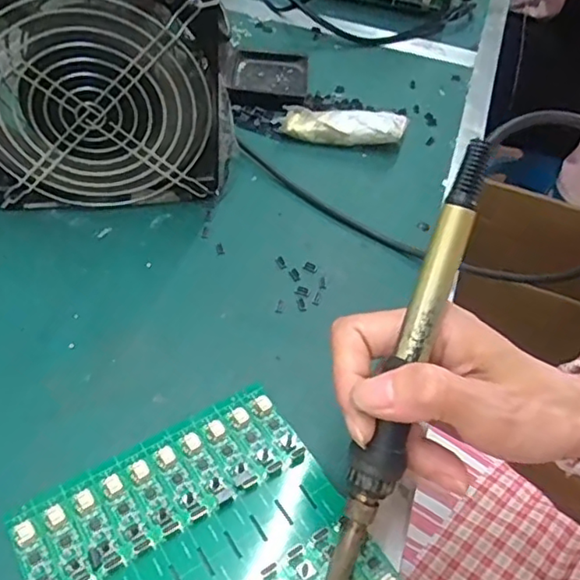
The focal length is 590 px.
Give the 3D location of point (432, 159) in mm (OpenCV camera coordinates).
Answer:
(111, -102, 472)

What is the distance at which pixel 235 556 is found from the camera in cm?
26.5

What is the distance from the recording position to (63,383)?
1.025 feet

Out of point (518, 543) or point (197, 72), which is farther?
point (518, 543)

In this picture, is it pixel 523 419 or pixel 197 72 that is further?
pixel 197 72

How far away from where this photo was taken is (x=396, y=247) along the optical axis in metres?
0.402

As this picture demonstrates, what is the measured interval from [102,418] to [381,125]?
297 millimetres

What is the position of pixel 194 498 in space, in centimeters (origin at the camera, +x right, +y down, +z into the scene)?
(-4.6, 10.0, 27.9)

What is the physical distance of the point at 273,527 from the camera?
0.899ft

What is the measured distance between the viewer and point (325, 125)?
17.99 inches

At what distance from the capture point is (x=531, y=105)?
92.6cm

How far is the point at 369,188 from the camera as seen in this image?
44.2cm

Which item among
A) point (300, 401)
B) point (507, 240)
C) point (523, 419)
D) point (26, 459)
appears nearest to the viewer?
point (523, 419)

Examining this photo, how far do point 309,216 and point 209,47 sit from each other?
0.131 m

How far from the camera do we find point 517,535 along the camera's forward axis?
0.457 m

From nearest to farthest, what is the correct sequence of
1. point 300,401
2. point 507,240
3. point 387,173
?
point 300,401 < point 387,173 < point 507,240

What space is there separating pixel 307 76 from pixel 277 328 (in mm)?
264

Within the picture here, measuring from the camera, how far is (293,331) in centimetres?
35.1

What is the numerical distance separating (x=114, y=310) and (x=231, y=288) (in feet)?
0.236

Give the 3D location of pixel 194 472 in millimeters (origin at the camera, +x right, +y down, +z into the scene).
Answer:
(-47, 90, 288)

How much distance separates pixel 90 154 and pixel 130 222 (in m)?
0.052

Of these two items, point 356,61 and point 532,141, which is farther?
point 532,141

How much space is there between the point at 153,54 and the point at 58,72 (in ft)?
0.174
